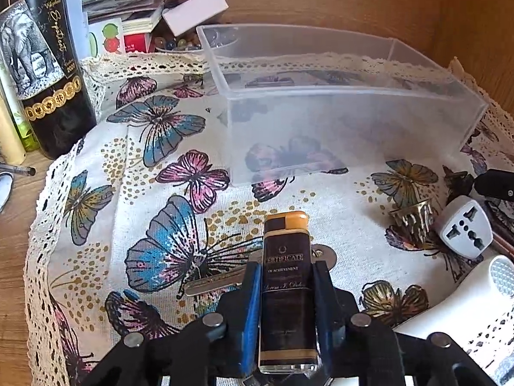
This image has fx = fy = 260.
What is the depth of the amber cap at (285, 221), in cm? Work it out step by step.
Actual span ≈ 2.1 cm
Endpoints: (264, 224), (308, 219)
Span in pixels = √((308 - 264)² + (224 - 219)²) = 44 px
Distance from the camera = focal length · actual span / span in pixels = 260 · 2.1 / 44 = 12.4 cm
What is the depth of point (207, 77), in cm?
26.1
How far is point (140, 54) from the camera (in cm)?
20.7
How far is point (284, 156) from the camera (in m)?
0.171
